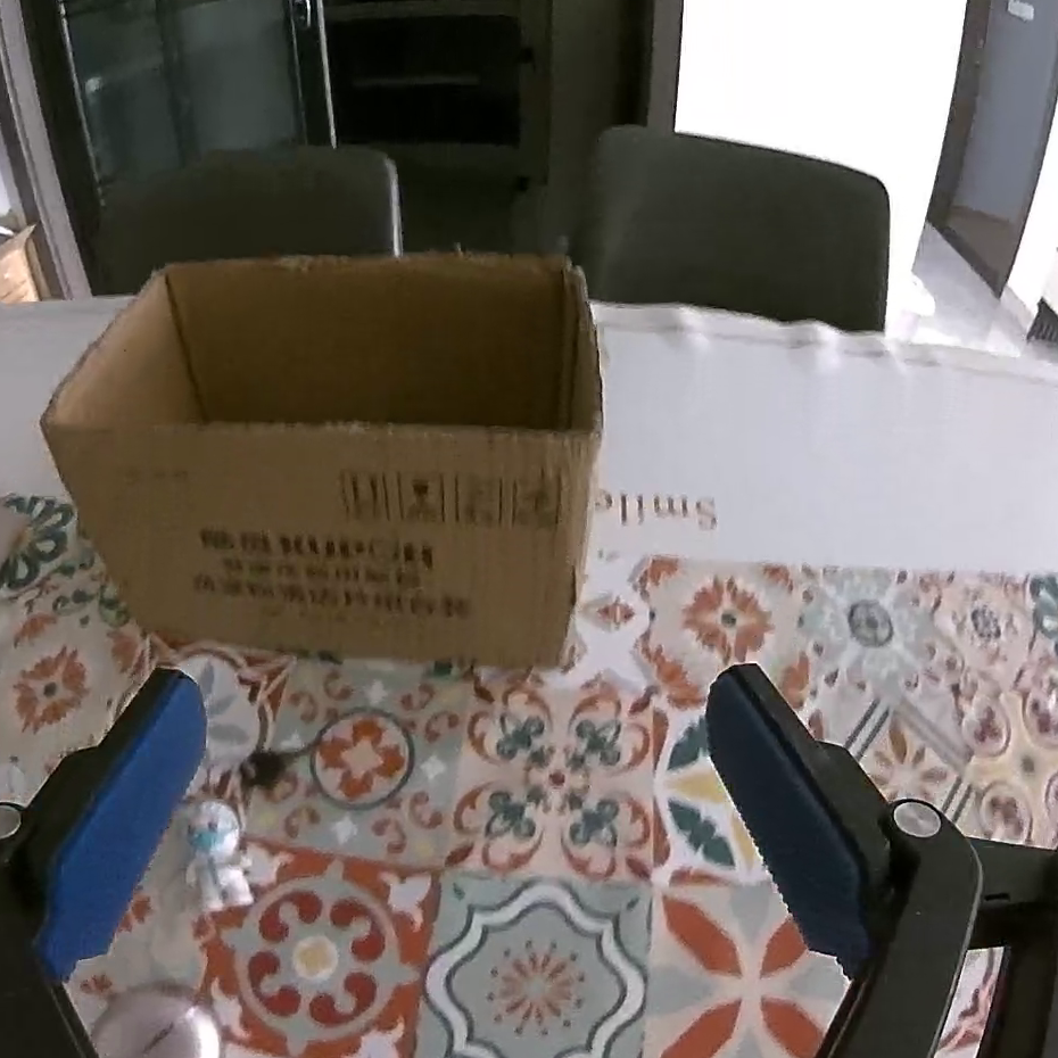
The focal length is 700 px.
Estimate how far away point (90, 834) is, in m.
0.071
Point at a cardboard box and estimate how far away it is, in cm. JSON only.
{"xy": [350, 457], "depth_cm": 25.6}
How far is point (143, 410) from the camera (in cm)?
35.5
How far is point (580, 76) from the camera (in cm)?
135.7
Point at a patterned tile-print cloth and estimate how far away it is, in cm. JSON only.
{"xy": [514, 884], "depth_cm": 26.7}
